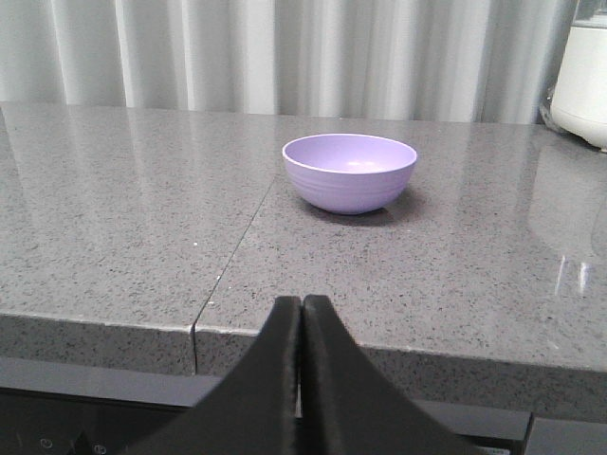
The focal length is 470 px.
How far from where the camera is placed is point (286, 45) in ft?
2.838

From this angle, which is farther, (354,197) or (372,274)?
(354,197)

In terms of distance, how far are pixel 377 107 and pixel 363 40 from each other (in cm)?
12.3

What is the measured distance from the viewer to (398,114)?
0.875m

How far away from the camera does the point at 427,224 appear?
1.487ft

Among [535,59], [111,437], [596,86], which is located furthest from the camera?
[535,59]

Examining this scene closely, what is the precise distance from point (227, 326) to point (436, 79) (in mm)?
716

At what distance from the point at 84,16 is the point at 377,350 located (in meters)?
0.881

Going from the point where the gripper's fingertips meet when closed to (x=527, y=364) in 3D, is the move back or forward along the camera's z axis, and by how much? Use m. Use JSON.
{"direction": "forward", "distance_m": 0.161}

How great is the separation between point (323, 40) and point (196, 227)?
53.3cm

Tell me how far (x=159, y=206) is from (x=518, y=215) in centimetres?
36.2

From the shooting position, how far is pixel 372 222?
1.485 ft

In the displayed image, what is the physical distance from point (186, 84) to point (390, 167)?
552 mm

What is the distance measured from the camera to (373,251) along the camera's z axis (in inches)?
15.75

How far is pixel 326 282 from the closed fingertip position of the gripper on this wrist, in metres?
0.237

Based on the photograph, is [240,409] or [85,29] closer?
[240,409]

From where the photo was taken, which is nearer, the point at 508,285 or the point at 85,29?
the point at 508,285

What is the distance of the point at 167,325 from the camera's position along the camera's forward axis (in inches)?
12.08

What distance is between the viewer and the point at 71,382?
0.358m

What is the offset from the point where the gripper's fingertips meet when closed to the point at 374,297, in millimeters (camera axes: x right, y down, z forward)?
(52, 30, 218)

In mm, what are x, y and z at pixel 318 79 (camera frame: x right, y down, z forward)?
(31, -251, 881)

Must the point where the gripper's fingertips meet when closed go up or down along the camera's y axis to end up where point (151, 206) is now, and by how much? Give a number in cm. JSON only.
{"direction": "up", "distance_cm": 3.8}

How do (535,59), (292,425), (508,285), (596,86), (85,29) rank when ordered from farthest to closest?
(85,29) → (535,59) → (596,86) → (508,285) → (292,425)

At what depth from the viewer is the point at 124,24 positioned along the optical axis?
0.865 meters

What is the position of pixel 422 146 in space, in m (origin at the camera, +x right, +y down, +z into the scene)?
(0.181, -0.101, 0.707)

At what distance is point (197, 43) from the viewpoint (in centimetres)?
87.1

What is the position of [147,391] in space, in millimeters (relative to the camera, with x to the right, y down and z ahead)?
(-115, 133, 355)
